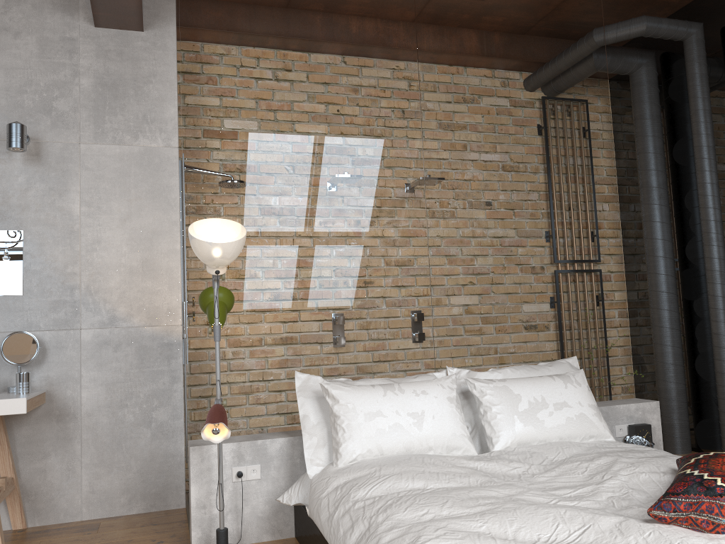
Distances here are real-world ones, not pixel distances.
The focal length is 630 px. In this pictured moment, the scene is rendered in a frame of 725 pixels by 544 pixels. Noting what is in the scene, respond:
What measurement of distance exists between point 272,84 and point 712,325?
3321 mm

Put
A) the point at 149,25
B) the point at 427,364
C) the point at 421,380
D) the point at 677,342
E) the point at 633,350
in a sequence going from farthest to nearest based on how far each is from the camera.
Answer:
1. the point at 633,350
2. the point at 677,342
3. the point at 149,25
4. the point at 427,364
5. the point at 421,380

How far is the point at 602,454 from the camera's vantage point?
110 inches

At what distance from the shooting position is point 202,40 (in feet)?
11.4

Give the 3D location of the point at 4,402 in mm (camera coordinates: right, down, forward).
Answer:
(-1749, 639, 3069)

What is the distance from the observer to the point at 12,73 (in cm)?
375

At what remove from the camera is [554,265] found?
13.2 feet

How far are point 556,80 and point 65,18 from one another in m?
3.15

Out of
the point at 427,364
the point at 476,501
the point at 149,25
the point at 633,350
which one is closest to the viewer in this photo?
the point at 476,501

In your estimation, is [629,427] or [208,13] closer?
[208,13]

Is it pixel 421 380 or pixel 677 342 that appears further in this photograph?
pixel 677 342

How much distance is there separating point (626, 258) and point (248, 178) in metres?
3.53

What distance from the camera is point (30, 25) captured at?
3.81m

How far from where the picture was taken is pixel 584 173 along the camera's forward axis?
416cm

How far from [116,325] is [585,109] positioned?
3.33 m

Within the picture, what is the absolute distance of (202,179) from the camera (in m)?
3.40

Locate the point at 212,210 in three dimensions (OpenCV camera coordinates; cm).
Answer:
(-82, -33, 340)

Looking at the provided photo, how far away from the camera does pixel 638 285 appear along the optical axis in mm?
5299

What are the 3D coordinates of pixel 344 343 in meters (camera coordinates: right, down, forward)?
(-0.10, 0.40, 3.55)

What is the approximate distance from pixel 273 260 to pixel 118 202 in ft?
3.73

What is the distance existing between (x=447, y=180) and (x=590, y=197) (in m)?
1.04

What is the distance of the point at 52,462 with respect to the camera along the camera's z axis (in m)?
3.61

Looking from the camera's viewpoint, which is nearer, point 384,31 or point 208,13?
point 208,13
